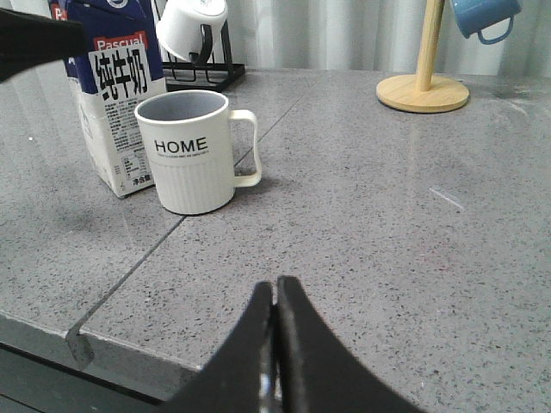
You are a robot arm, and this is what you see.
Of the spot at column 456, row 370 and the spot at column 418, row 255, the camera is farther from the spot at column 418, row 255.
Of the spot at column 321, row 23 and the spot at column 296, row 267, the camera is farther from the spot at column 321, row 23.
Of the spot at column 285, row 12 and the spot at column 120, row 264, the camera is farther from the spot at column 285, row 12.
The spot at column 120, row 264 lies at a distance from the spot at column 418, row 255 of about 0.23 metres.
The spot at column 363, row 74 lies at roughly 0.73 metres from the camera.
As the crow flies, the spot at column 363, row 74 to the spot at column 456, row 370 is 0.58 metres.
